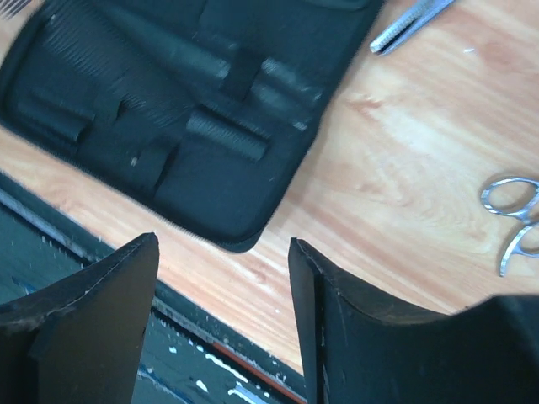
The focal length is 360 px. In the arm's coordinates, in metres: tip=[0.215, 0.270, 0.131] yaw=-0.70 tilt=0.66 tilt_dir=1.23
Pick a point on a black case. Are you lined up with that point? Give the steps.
Black case: at (172, 92)
Where the gripper would land, going straight down: (267, 191)
Error right in the image ≈ -0.069 m
Error up in the image ≈ 0.063 m
Image right, in the arm's axes = (cos(yaw), sin(yaw)) = (cos(-0.70), sin(-0.70)) = (0.765, -0.644)
Image up, in the arm's axes = (-sin(yaw), cos(yaw)) = (0.644, 0.765)
Move = error right · image right + error up · image up = -0.069 · (0.765, -0.644) + 0.063 · (0.644, 0.765) = (-0.012, 0.093) m
Goal = tip + move = (0.215, 0.270) + (-0.012, 0.093) = (0.203, 0.363) m
Length of the move = √((-0.012)² + 0.093²) = 0.094 m
Lined up (within 0.02 m)? 0.094 ≥ 0.02, so no
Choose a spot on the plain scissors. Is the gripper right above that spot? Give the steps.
Plain scissors: at (530, 222)
Where the gripper would land, going straight down: (267, 191)
Error right in the image ≈ 0.158 m
Error up in the image ≈ -0.016 m
Image right, in the arm's axes = (cos(yaw), sin(yaw)) = (cos(-0.70), sin(-0.70)) = (0.765, -0.644)
Image up, in the arm's axes = (-sin(yaw), cos(yaw)) = (0.644, 0.765)
Move = error right · image right + error up · image up = 0.158 · (0.765, -0.644) + (-0.016) · (0.644, 0.765) = (0.111, -0.114) m
Goal = tip + move = (0.215, 0.270) + (0.111, -0.114) = (0.326, 0.156) m
Length of the move = √(0.111² + (-0.114)²) = 0.159 m
Lined up (within 0.02 m)? 0.159 ≥ 0.02, so no
